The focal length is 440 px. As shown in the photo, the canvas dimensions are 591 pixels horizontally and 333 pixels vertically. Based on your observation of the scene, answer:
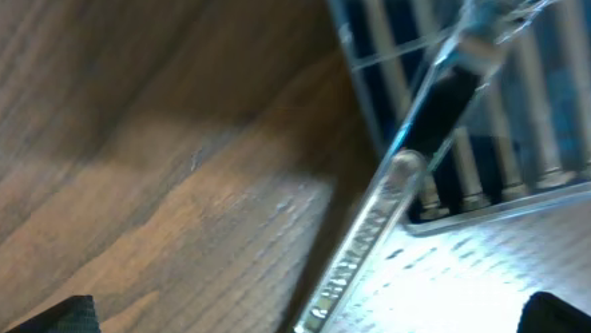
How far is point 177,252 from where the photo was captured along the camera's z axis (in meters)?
0.14

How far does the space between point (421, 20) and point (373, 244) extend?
0.06m

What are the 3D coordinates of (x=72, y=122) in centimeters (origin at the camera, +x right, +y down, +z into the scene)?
(-7.0, -1.4, 13.4)

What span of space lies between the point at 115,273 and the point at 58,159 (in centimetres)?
4.3

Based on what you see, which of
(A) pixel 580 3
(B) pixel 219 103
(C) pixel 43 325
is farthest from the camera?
(B) pixel 219 103

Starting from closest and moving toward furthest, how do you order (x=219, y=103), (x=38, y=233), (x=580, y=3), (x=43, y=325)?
1. (x=43, y=325)
2. (x=580, y=3)
3. (x=219, y=103)
4. (x=38, y=233)

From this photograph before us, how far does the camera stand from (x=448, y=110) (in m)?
0.09

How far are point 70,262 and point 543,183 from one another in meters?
0.15

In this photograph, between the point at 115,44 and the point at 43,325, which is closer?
the point at 43,325

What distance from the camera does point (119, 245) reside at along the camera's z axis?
143 millimetres

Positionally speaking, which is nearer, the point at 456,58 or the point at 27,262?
the point at 456,58

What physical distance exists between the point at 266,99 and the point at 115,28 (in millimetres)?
49

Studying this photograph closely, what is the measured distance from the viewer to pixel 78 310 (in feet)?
0.27

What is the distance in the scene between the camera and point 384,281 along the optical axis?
0.430 feet

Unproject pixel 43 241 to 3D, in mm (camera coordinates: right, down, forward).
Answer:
(-88, 26, 148)

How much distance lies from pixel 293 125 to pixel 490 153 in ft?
0.17

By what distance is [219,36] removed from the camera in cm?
12.0

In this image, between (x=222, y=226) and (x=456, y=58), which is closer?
(x=456, y=58)

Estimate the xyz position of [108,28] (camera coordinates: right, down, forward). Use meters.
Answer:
(-0.054, -0.040, 0.125)

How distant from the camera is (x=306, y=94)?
0.396 ft

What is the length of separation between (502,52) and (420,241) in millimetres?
58

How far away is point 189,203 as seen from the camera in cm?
13.5

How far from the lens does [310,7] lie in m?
0.12
